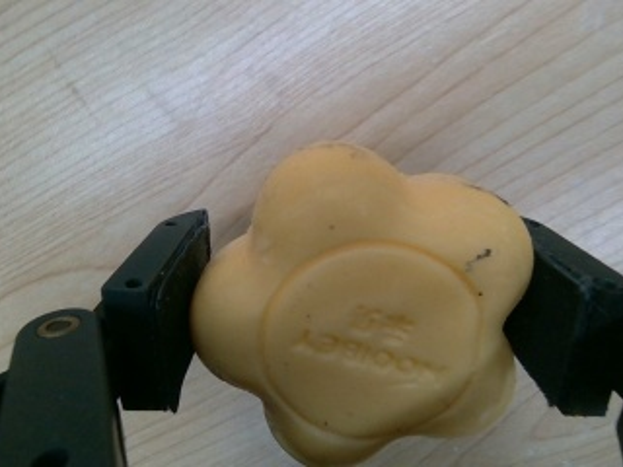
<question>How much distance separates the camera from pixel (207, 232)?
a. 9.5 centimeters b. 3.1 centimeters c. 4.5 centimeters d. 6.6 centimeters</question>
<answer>a. 9.5 centimeters</answer>
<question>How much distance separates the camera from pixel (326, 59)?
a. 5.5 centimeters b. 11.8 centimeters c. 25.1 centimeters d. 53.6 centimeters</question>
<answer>b. 11.8 centimeters</answer>
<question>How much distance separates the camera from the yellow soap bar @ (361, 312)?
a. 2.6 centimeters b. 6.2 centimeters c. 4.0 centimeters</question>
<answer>b. 6.2 centimeters</answer>
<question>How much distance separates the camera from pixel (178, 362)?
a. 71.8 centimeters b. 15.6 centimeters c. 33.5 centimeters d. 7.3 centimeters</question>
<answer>d. 7.3 centimeters</answer>
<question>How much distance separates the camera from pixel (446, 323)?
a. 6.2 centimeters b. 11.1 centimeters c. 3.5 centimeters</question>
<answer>a. 6.2 centimeters</answer>
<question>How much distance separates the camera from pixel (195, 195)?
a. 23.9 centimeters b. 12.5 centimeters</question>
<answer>b. 12.5 centimeters</answer>
